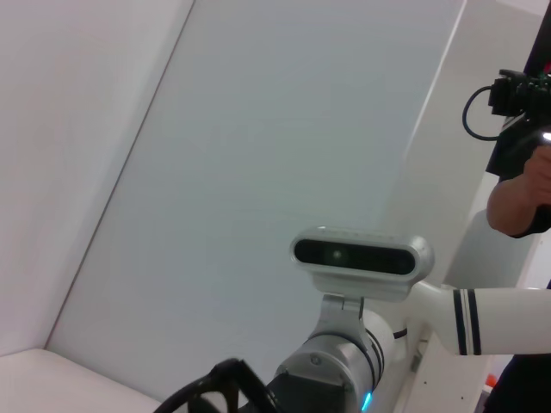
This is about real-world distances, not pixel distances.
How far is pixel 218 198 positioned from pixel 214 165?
0.049 metres

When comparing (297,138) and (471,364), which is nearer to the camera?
(297,138)

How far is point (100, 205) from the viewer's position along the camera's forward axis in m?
0.773

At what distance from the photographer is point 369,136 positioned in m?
0.739

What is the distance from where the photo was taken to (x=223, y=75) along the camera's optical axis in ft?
2.568

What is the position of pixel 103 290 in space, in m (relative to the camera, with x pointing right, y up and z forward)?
(-0.245, -0.120, 0.777)

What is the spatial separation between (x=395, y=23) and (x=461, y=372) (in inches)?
53.19

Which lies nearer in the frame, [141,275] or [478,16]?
[141,275]

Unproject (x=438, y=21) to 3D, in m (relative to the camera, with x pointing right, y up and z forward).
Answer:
(0.235, 0.263, 0.739)

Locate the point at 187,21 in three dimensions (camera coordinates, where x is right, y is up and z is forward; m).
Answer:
(-0.126, 0.285, 0.804)

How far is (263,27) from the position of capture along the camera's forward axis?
0.779m

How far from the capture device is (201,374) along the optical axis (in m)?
0.750

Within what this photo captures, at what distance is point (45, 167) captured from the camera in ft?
2.028

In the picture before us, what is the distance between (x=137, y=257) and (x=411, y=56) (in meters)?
0.489

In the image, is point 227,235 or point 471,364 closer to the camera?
point 227,235

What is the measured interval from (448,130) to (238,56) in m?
1.317

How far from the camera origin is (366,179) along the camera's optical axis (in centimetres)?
73.6

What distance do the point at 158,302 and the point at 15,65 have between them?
37.9 centimetres

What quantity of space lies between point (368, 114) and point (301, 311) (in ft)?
0.966

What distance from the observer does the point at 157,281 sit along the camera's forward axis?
2.522ft

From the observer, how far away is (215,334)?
752 mm
